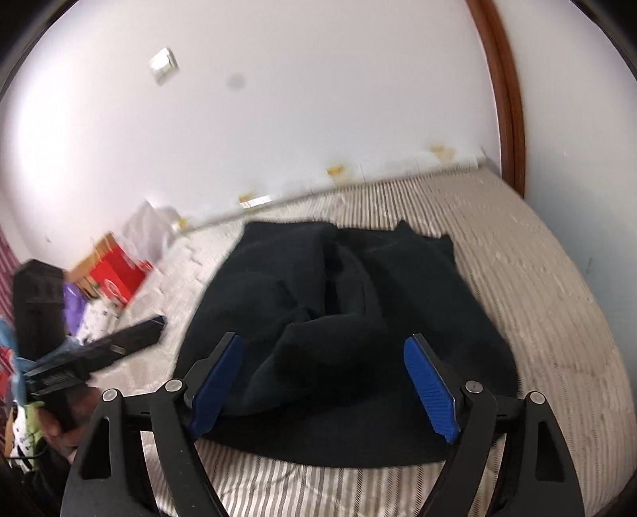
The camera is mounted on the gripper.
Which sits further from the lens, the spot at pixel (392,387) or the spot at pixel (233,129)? The spot at pixel (233,129).
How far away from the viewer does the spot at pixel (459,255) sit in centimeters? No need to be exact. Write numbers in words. Twenty-eight centimetres.
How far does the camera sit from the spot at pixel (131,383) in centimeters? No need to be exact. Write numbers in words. Twenty-five centimetres.
